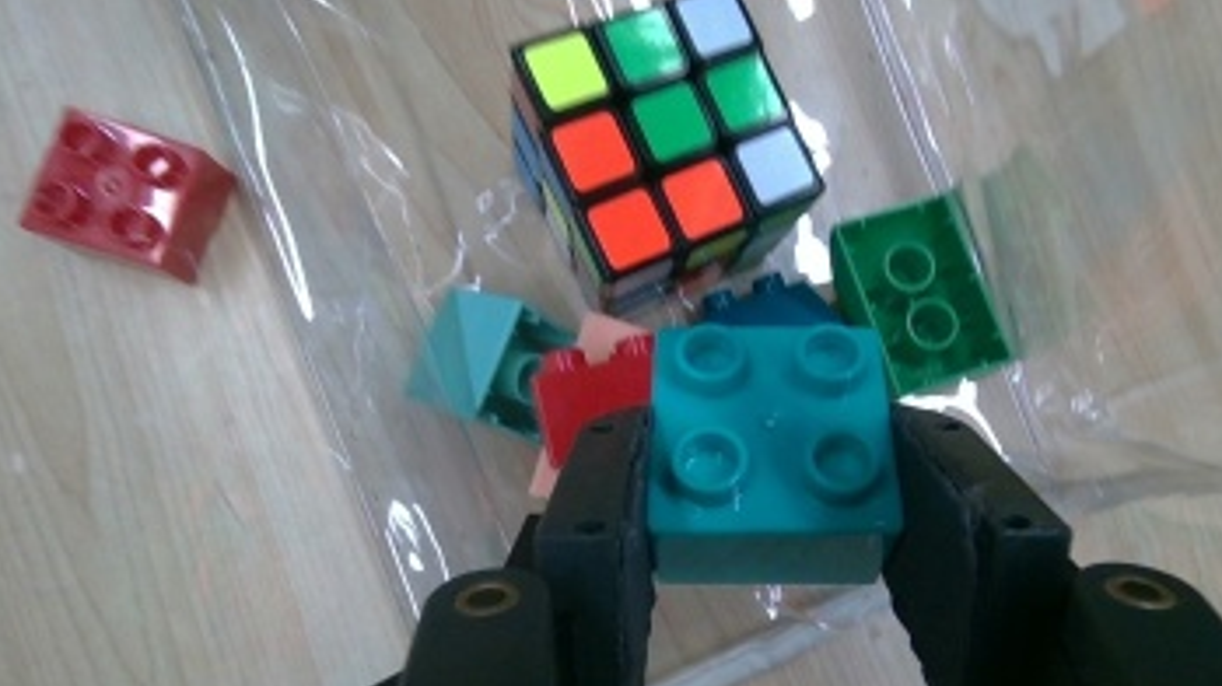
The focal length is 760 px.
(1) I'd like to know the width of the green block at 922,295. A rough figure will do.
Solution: Around 3 centimeters
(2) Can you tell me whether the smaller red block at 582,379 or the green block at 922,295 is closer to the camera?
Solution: The smaller red block
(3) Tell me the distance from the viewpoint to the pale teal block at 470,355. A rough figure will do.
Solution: Around 19 centimeters
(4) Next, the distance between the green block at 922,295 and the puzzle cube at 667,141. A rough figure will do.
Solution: Around 8 centimeters
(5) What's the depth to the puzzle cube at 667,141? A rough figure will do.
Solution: Around 17 centimeters
